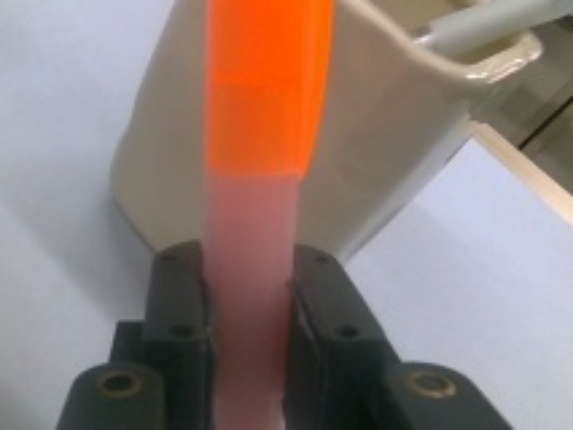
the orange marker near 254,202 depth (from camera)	0.08 meters
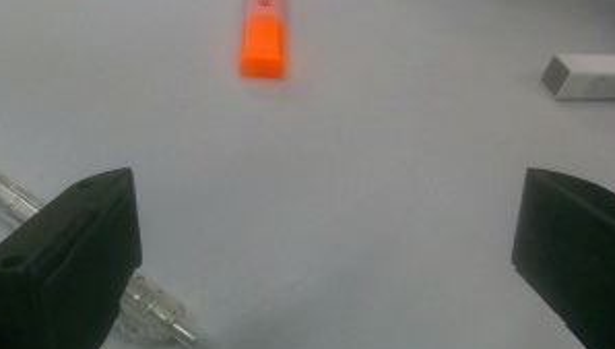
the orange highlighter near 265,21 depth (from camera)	0.25 meters
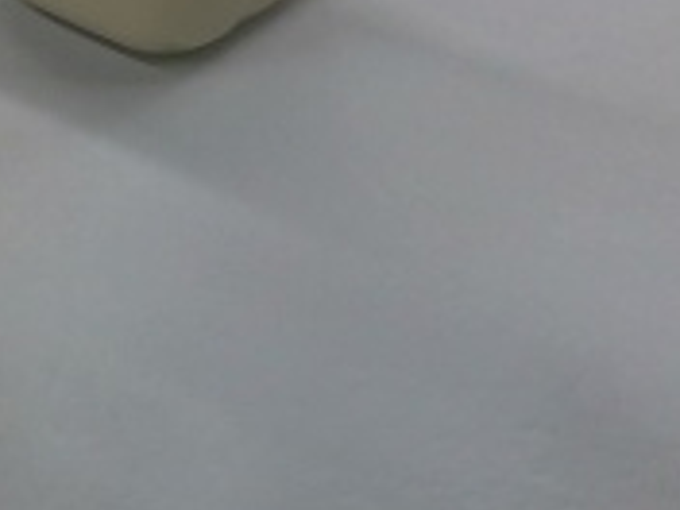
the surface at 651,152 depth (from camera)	0.21 meters
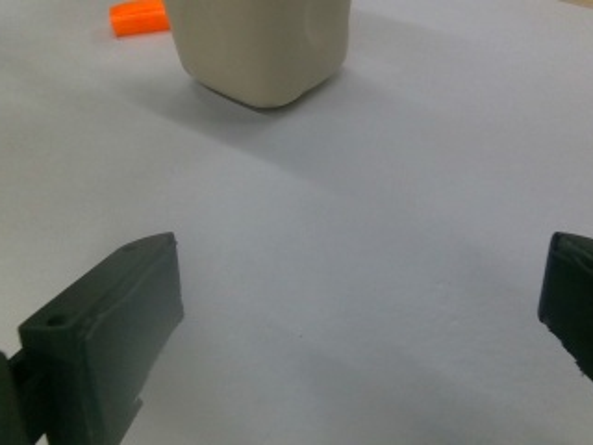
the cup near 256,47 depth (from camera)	0.19 meters
